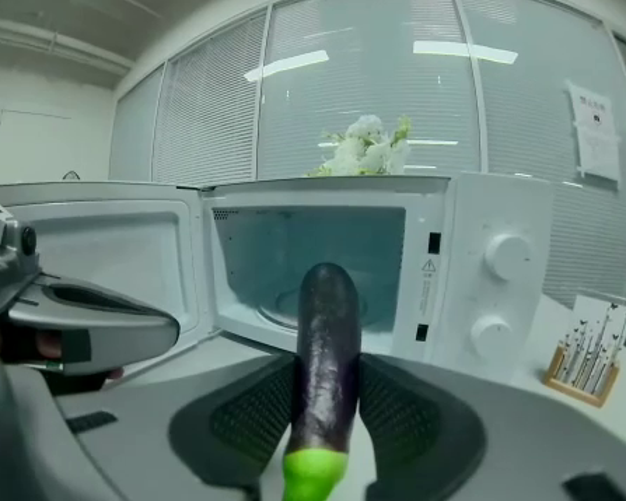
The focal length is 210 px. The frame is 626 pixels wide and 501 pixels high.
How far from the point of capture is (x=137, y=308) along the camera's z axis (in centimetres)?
12.1

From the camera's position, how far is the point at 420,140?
0.761 metres

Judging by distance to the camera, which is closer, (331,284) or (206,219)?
(331,284)

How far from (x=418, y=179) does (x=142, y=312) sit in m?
0.259

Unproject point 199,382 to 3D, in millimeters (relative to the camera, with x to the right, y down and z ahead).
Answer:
(-42, 48, 66)

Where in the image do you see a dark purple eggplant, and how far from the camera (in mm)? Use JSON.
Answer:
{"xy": [331, 311], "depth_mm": 122}

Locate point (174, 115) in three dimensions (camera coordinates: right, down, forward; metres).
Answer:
(-1.058, -1.015, 1.296)

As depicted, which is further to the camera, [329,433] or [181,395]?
[329,433]

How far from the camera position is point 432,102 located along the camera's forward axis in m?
0.712

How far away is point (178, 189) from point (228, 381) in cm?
28.3

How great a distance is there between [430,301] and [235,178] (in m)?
1.184

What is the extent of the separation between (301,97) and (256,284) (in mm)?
963

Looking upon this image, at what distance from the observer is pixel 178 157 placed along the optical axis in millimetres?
1312

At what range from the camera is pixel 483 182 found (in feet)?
0.484

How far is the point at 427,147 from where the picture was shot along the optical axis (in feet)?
2.480

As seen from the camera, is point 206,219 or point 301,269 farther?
point 301,269

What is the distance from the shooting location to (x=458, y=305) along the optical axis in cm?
17.1

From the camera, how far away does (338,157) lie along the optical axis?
1.006 feet

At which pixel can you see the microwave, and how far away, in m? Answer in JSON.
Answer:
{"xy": [467, 273], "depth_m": 0.164}
